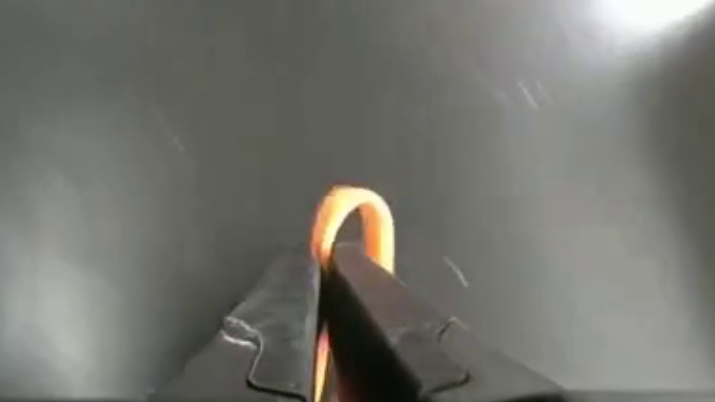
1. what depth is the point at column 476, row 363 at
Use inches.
3in.
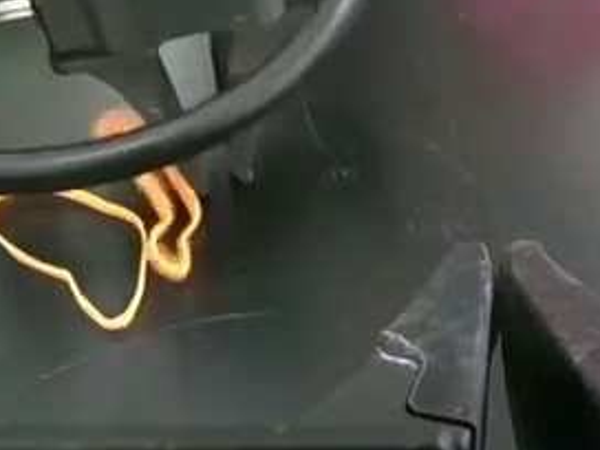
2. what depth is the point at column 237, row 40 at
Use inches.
10in.
